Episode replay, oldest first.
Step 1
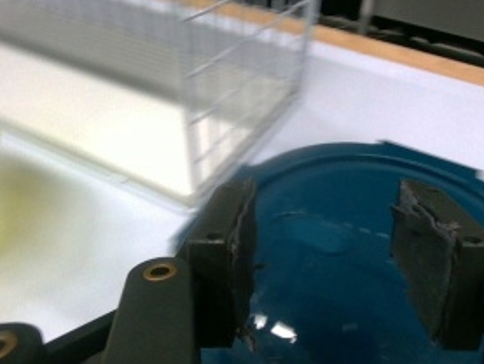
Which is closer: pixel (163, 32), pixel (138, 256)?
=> Looks like pixel (138, 256).
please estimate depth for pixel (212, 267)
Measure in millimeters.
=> Close to 74 mm.
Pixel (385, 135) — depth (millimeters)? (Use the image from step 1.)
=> Its depth is about 304 mm.
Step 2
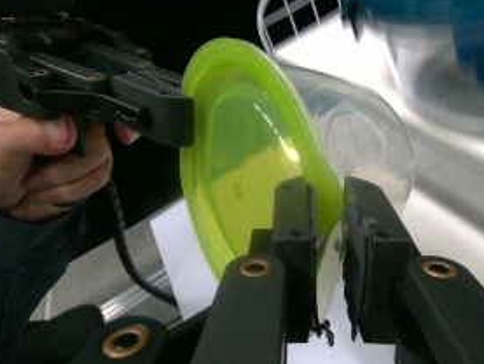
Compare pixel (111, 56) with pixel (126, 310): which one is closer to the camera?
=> Looks like pixel (111, 56).
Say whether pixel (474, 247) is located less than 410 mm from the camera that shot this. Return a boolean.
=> true
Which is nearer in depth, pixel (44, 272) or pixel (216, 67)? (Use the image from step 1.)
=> Pixel (44, 272) is nearer the lens.
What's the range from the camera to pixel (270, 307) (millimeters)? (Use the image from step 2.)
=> It's roughly 60 mm from the lens.
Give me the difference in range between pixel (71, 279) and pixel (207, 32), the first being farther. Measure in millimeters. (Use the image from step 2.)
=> 658 mm more distance.
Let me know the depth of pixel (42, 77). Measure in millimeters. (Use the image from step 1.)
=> I'd say 331 mm.
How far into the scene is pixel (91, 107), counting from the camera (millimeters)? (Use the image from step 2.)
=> Depth: 196 mm.
